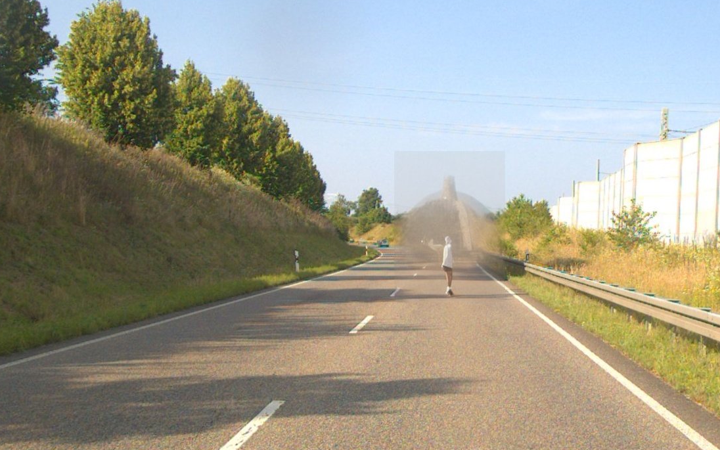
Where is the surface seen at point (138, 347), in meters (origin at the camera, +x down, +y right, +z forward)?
(1.62, -3.04, 15.12)

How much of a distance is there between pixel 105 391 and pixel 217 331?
6.82 metres

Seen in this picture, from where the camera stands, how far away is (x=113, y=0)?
2079 inches

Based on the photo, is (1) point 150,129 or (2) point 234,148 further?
(2) point 234,148

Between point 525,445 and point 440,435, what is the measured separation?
0.71 metres

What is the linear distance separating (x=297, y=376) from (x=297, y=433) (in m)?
3.51

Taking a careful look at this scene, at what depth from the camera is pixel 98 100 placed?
50.3 metres

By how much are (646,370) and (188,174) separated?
50314mm

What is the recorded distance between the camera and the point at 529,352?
47.6 ft

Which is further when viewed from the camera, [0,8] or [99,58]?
[99,58]

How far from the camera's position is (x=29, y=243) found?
87.0 ft

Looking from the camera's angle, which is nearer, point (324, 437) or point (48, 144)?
point (324, 437)

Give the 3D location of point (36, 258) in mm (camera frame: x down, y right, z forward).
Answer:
(758, -7482, 25681)

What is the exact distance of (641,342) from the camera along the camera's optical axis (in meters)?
15.0

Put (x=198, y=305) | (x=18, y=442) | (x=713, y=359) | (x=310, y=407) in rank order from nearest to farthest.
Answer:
1. (x=18, y=442)
2. (x=310, y=407)
3. (x=713, y=359)
4. (x=198, y=305)

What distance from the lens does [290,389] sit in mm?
10900

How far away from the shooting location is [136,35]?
51.3m

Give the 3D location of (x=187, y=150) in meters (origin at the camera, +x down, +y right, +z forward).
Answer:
(-4.33, -10.47, 66.62)

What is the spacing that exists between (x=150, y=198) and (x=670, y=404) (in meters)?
37.2

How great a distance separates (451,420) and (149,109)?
1719 inches

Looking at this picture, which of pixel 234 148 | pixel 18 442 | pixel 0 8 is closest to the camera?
pixel 18 442

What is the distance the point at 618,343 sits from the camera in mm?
15666

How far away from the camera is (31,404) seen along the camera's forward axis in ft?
32.6
